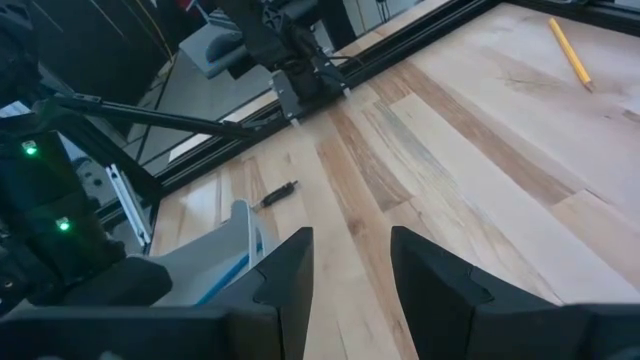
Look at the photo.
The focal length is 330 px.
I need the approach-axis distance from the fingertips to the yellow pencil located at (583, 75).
29.5 cm along the approach axis.
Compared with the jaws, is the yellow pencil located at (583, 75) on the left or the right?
Pretty sure it's right.
